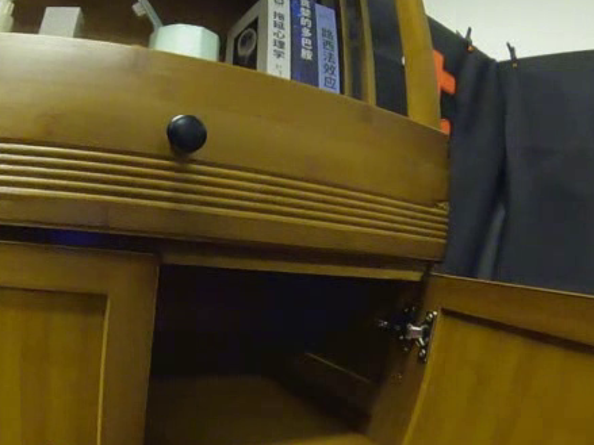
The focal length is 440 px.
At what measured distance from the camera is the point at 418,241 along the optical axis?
382mm

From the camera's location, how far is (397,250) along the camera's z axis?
36.6cm

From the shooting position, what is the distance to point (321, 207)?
32.7 centimetres

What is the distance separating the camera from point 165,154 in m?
0.265

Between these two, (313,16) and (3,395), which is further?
(313,16)

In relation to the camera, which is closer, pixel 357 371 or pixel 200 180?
pixel 200 180

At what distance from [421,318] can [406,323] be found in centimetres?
2.0

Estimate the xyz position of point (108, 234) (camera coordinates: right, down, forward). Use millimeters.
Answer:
(-116, 8, 251)

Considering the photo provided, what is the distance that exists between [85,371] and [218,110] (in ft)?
0.730

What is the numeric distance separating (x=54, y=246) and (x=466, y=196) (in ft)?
3.288

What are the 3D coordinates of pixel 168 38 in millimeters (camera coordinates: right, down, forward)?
(-123, -228, 414)

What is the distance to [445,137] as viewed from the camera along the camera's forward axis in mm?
414

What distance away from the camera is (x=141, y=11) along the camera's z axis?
1.580 feet

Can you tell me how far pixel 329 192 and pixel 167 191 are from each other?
0.126 metres

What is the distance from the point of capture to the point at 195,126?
0.263 metres

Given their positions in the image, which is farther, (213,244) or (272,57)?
(272,57)

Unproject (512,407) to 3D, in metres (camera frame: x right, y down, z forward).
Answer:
(0.178, 0.150, 0.279)

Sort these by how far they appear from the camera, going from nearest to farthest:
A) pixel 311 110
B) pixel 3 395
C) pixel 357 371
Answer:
pixel 3 395 → pixel 311 110 → pixel 357 371

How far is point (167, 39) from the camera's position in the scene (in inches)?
16.31

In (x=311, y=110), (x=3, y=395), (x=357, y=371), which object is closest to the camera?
(x=3, y=395)

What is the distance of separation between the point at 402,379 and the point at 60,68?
0.411 m

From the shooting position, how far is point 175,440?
14.37 inches

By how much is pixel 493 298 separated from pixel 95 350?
0.299 metres
